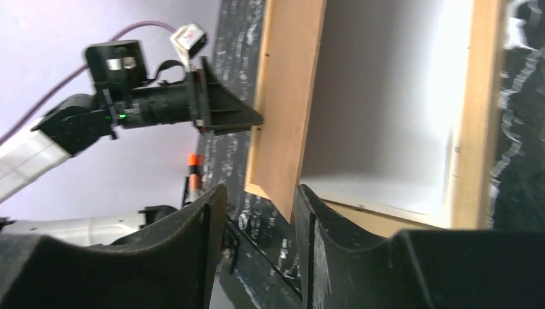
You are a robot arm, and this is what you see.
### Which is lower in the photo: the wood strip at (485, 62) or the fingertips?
The fingertips are lower in the photo.

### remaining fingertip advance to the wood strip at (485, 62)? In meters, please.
Around 0.081 meters forward.

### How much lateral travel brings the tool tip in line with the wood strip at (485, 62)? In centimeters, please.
About 15.0 centimeters right, I think.

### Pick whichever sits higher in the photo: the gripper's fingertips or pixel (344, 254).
In the photo, the gripper's fingertips appear higher than pixel (344, 254).

